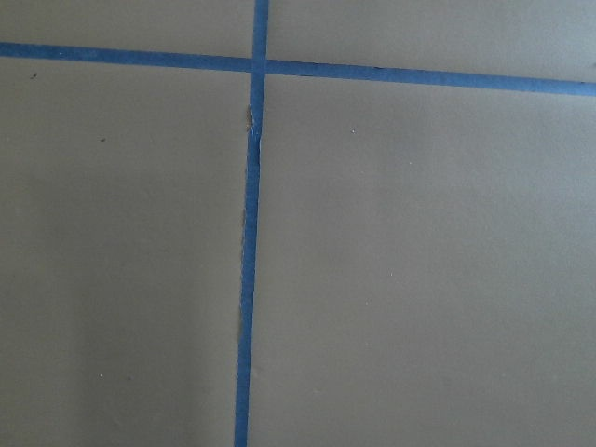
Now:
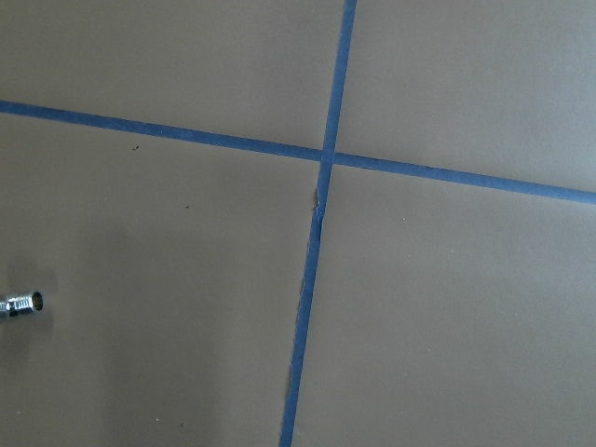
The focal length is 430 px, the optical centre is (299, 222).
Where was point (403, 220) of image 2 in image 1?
[353, 132]
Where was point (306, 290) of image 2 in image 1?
[249, 221]
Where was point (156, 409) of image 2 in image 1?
[99, 364]
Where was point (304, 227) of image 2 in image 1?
[239, 151]
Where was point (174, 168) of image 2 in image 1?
[81, 95]
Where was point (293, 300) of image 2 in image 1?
[236, 234]
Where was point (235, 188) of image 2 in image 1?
[154, 113]
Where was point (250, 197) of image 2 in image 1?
[173, 122]
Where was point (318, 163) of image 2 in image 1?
[249, 74]
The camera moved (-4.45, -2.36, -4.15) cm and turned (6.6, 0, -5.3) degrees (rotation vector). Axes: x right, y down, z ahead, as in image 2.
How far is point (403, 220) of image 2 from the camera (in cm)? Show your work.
Match in image 1: (353, 132)
Lens distortion: small
Corrected for the turn = (353, 132) rotated by (-6.6, 0, 5.3) degrees = (358, 188)
Shift in x = 358 - 403 = -45 px
Pixels from centre = 358 - 299 = 59 px
Depth = (focal length · move right - pixels from centre · move ahead) / shift = (430 · (-4.45) - 59 · (-4.15)) / (-45) = (-1913.5 - (-244.85)) / (-45) = -1668.65 / (-45) = 37.1 cm
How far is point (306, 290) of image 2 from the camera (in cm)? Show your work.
Match in image 1: (249, 221)
Lens distortion: small
Corrected for the turn = (249, 221) rotated by (-6.6, 0, 5.3) degrees = (247, 266)
Shift in x = 247 - 306 = -59 px
Pixels from centre = 247 - 299 = -52 px
Depth = (focal length · move right - pixels from centre · move ahead) / shift = (430 · (-4.45) - (-52) · (-4.15)) / (-59) = (-1913.5 - 215.8) / (-59) = -2129.3 / (-59) = 36.1 cm
